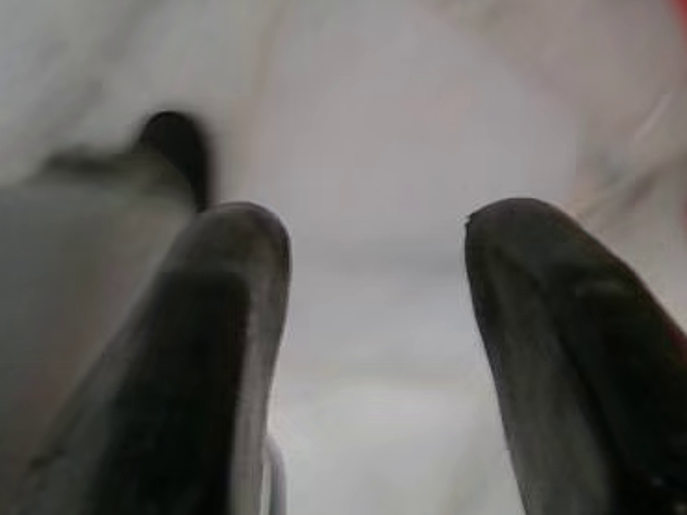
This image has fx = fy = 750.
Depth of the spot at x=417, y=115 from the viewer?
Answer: 63.7 centimeters
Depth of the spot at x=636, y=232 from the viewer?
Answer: 68.5 centimeters
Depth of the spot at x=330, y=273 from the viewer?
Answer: 65.7 centimeters
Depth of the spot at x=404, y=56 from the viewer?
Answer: 62.6 centimeters
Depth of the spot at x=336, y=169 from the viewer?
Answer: 63.9 centimeters
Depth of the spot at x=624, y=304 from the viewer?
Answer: 7.0 centimeters
